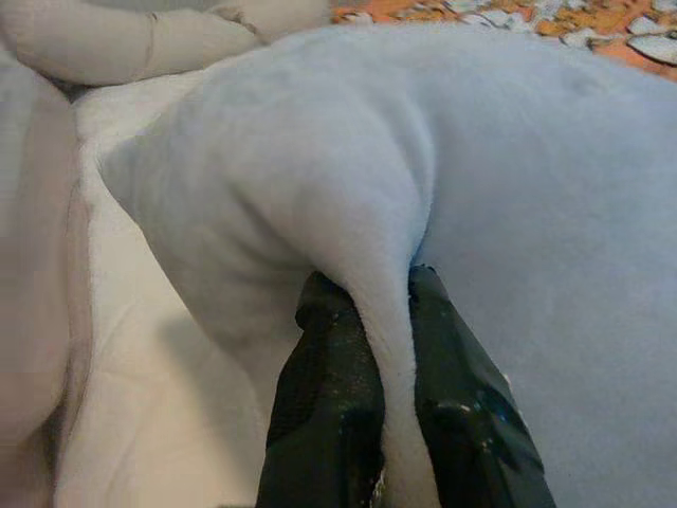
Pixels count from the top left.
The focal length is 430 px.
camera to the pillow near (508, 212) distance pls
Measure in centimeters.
10.6 cm

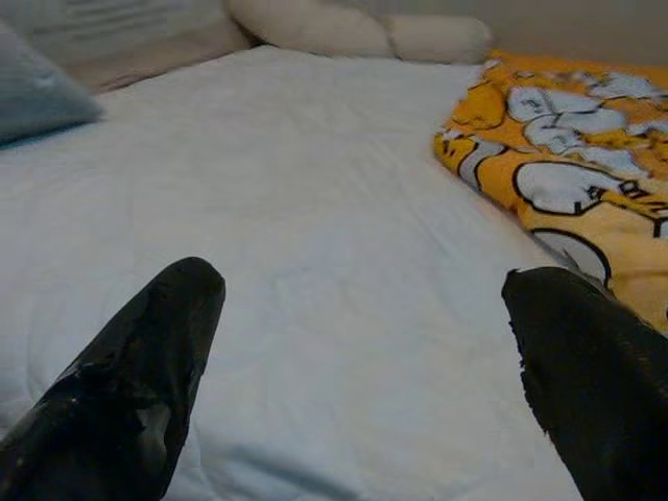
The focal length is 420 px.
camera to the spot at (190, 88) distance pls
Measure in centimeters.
94.6 cm

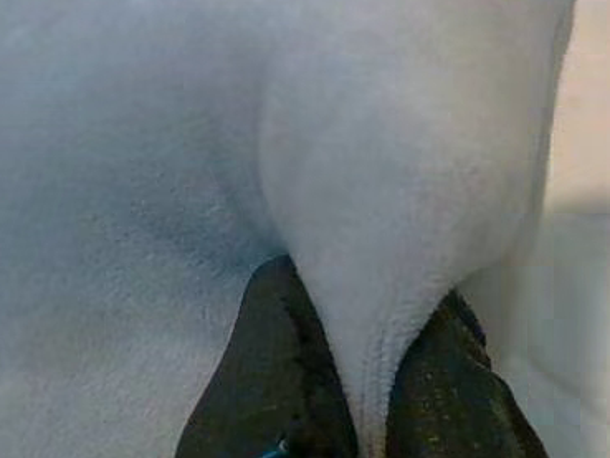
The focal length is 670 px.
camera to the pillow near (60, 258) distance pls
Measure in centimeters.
11.0 cm

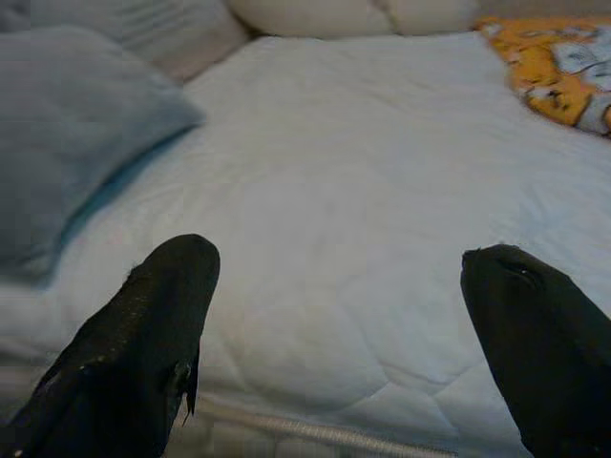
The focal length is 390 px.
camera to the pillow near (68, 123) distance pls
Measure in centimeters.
44.3 cm

